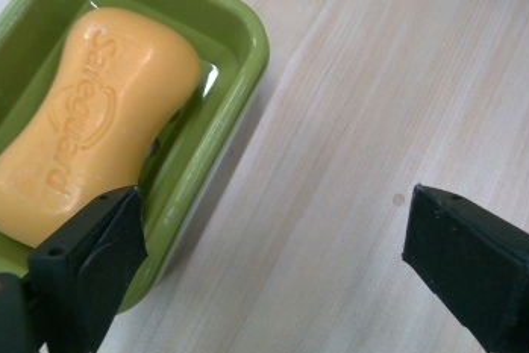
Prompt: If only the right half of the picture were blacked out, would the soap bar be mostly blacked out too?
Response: no

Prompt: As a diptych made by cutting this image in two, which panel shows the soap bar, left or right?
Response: left

